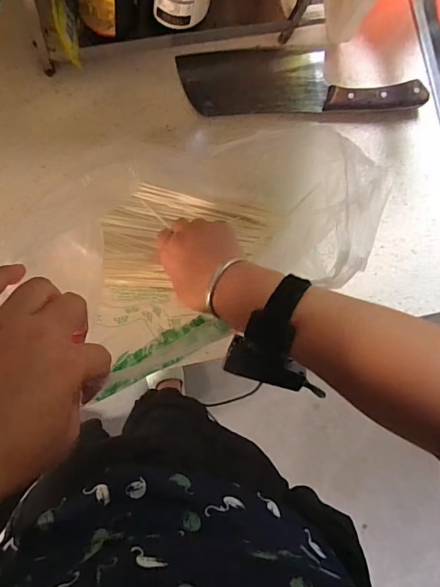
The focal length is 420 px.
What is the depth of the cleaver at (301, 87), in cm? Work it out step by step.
Endpoints: (183, 89), (421, 81)
Real span: about 29.0 cm
Span in the image = sqrt((421 - 183)^2 + (89 - 81)^2) = 238 px
Distance from the camera = focal length * real span / span in the image = 420 * 29.0 / 238 = 51.2 cm
